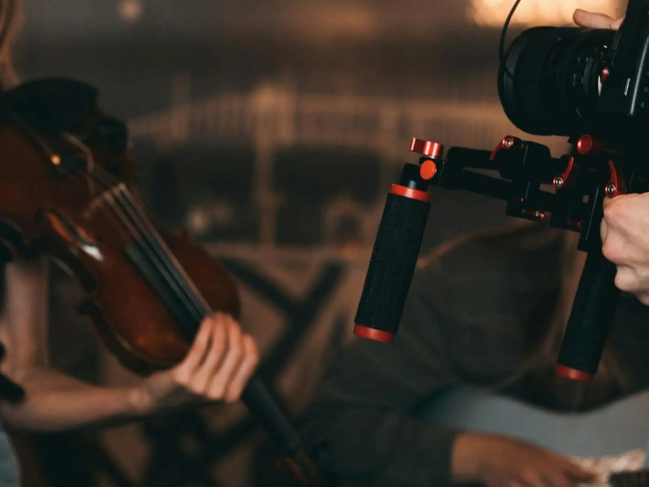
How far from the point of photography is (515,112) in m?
1.10

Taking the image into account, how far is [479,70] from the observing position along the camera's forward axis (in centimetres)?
475

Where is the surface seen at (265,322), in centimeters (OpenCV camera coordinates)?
(-19, 25, 418)

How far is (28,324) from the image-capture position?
1.84 metres

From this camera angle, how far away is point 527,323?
2.61 meters

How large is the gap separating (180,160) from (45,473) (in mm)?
1501

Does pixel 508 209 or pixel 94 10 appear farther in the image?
pixel 94 10

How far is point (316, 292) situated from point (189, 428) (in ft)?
2.39

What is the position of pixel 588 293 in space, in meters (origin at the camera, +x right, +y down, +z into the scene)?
(0.22, 0.04, 1.06)

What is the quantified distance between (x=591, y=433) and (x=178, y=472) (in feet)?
5.54

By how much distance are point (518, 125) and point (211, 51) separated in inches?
149

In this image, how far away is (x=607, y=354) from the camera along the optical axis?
2.53m

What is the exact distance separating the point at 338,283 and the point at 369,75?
913 millimetres

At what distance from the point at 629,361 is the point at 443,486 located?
0.47 metres

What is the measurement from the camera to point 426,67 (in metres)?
4.79

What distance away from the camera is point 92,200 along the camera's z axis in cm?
171

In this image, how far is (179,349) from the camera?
68.3 inches

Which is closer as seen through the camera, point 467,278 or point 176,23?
point 467,278

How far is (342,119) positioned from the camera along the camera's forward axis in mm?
4706

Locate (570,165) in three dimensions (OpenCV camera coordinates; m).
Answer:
(0.20, -0.06, 1.04)

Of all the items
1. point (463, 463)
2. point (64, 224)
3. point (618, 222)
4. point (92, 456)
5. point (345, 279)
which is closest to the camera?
point (618, 222)

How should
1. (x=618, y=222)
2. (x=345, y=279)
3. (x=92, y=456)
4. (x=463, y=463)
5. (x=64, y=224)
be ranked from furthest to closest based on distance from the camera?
(x=345, y=279) → (x=92, y=456) → (x=463, y=463) → (x=64, y=224) → (x=618, y=222)

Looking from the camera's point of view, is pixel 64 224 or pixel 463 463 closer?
pixel 64 224
